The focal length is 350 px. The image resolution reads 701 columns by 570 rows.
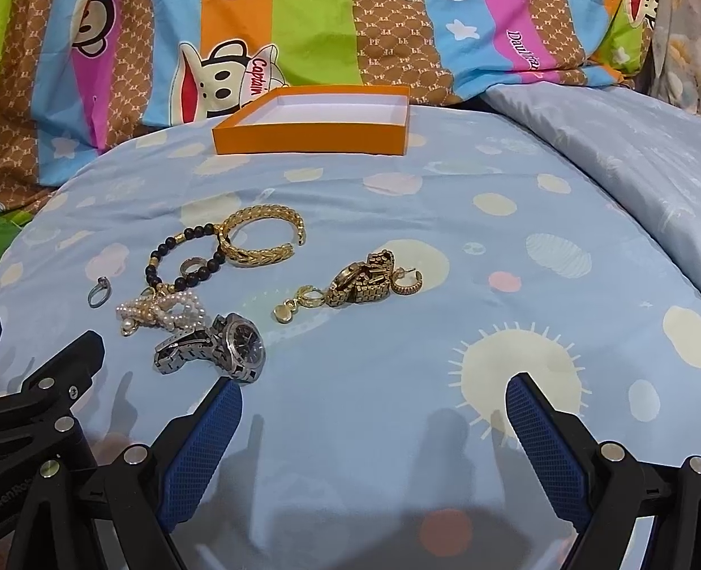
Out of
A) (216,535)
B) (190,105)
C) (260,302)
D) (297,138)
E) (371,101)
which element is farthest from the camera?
(190,105)

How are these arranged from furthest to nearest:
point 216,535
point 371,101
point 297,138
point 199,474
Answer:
point 371,101, point 297,138, point 216,535, point 199,474

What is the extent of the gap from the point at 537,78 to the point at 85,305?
0.721 m

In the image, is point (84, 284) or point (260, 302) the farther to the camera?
point (84, 284)

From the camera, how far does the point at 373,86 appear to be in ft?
1.490

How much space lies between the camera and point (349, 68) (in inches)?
20.20

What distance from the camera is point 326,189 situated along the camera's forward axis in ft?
0.866

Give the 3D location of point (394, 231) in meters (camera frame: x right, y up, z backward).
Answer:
(0.028, 0.035, -0.225)

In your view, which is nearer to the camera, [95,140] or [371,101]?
[371,101]

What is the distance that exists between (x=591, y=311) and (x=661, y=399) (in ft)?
0.223

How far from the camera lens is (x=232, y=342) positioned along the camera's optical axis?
0.478 feet

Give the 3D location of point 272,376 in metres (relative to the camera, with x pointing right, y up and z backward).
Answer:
(-0.035, -0.041, -0.151)

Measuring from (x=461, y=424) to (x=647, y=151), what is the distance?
0.424m

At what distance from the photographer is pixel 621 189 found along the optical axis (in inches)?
9.69

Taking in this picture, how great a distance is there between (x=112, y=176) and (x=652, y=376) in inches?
21.11

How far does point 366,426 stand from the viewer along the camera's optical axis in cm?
13.2

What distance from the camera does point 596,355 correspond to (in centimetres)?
14.4

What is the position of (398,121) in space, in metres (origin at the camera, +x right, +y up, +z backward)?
(0.055, 0.198, -0.391)

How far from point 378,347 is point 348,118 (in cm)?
34.8

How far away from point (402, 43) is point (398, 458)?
0.620 metres

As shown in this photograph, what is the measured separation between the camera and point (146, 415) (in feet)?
0.447

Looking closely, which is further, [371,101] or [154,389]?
[371,101]

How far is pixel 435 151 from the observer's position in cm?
32.9
